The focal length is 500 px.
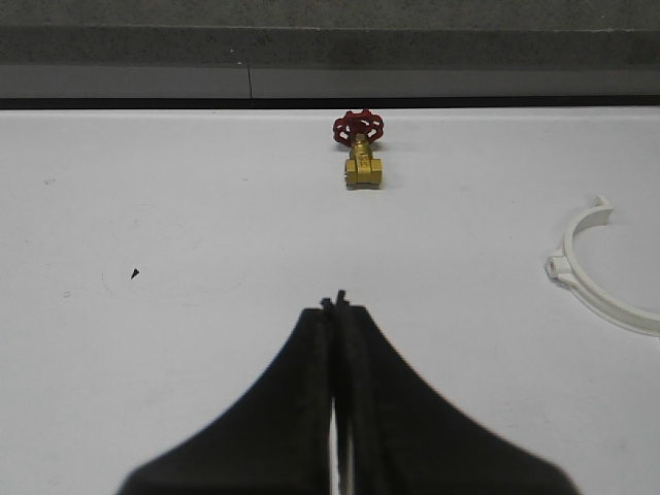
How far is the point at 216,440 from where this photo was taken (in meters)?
0.07

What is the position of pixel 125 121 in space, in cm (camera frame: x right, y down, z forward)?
(-22.2, -11.2, 55.1)

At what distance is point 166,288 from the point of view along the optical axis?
40.4 cm

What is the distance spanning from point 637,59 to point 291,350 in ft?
1.95

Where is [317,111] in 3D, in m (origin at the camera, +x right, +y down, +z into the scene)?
(-0.016, -0.128, 0.575)

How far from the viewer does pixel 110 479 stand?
307mm

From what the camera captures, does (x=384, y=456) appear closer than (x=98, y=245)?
Yes

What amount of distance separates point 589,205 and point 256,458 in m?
0.49

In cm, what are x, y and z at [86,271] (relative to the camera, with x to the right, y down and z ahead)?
(-19.9, 3.8, 41.3)

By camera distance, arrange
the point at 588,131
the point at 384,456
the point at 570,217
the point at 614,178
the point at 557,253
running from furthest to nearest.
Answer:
1. the point at 588,131
2. the point at 614,178
3. the point at 570,217
4. the point at 557,253
5. the point at 384,456

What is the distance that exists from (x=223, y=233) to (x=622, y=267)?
34.3 centimetres

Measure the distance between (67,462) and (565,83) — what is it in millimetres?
582

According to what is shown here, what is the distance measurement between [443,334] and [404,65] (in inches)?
11.79

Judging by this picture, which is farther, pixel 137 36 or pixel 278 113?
pixel 278 113

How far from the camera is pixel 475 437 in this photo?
68 mm

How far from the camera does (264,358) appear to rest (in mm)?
365

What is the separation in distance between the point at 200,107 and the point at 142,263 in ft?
0.76

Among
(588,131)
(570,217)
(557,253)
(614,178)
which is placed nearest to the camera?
(557,253)

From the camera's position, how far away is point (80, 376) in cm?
35.1

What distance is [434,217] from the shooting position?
1.537ft

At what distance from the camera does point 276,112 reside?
57.1cm

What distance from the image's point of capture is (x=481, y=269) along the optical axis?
427 millimetres

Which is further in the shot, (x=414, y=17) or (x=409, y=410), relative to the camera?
(x=414, y=17)
